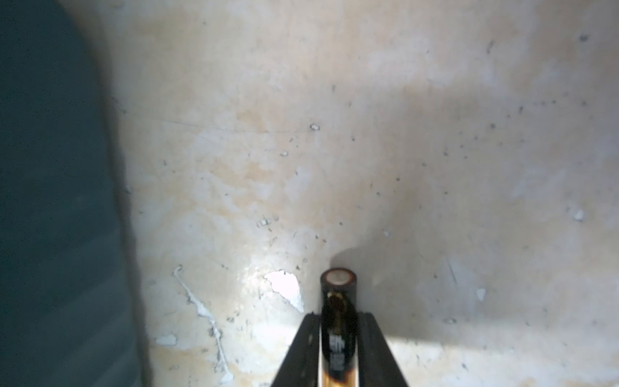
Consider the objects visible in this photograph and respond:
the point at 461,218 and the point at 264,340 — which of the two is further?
the point at 264,340

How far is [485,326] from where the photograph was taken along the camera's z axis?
91 mm

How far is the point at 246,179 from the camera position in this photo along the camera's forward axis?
0.095 metres

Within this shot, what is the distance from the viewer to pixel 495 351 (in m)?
0.092

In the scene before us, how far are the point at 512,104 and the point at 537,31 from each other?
0.022m

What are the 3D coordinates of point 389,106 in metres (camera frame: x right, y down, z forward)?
(0.028, -0.029, 0.082)

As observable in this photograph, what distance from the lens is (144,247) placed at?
0.350 ft

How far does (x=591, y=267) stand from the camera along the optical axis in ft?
0.267

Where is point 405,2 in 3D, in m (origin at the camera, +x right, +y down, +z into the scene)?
(0.032, -0.058, 0.076)

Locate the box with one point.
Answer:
(33, 204)

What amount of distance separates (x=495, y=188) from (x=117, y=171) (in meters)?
0.145

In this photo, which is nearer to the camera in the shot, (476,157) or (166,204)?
(476,157)

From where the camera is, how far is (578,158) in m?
0.076

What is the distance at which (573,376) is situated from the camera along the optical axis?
0.090m

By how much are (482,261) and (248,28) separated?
117 mm

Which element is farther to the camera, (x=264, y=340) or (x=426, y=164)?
(x=264, y=340)

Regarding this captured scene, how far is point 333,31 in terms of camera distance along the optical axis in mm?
81

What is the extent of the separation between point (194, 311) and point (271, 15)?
114 millimetres
